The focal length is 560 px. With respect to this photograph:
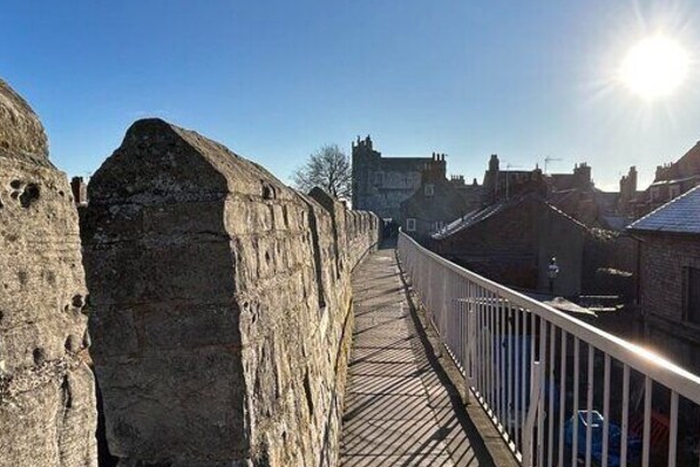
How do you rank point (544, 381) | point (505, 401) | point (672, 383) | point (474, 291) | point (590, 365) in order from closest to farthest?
1. point (672, 383)
2. point (590, 365)
3. point (544, 381)
4. point (505, 401)
5. point (474, 291)

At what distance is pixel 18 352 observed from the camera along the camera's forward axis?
0.90m

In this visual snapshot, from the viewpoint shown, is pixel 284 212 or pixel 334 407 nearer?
pixel 284 212

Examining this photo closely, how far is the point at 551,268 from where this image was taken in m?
21.5

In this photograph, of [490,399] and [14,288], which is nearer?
[14,288]

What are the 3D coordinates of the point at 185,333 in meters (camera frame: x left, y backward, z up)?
(0.52, -1.77, -0.32)

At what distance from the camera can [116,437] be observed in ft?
5.99

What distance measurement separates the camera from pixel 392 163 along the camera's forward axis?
226 ft

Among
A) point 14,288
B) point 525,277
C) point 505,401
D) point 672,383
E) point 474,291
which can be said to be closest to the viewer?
point 14,288

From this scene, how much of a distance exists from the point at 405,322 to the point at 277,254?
5.85 meters

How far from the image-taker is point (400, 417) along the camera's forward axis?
4408 mm

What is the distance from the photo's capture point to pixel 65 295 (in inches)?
40.9

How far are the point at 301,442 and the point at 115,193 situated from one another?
144 cm

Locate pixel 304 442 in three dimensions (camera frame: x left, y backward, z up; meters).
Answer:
(0.22, -2.59, -0.99)

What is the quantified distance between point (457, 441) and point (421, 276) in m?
5.48

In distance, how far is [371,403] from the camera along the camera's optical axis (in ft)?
15.7

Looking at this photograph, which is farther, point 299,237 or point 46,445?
point 299,237

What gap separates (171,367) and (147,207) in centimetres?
52

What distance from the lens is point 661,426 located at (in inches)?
592

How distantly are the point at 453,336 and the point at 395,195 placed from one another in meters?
62.1

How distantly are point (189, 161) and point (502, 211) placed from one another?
90.0 ft

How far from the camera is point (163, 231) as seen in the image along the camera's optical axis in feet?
5.76

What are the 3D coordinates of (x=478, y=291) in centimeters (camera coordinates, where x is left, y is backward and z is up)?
(-102, -437, -46)
